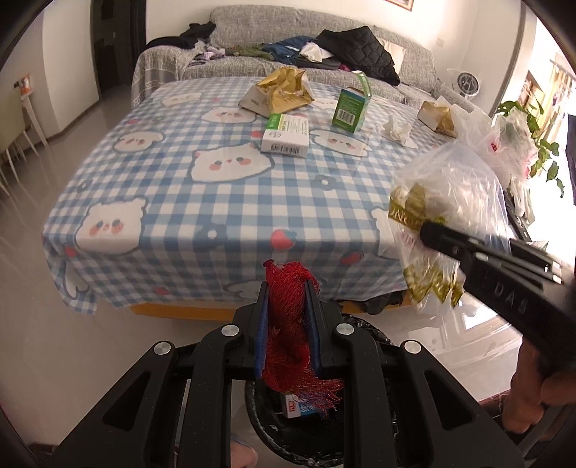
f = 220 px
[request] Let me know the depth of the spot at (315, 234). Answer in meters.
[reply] 0.207
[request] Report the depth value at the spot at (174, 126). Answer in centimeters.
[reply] 31.2
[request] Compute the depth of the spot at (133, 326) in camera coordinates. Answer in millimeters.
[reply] 514
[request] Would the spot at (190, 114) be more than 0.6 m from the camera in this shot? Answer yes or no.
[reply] no
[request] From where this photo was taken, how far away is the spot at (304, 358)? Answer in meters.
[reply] 0.095
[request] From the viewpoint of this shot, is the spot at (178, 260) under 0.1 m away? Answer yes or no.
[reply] no
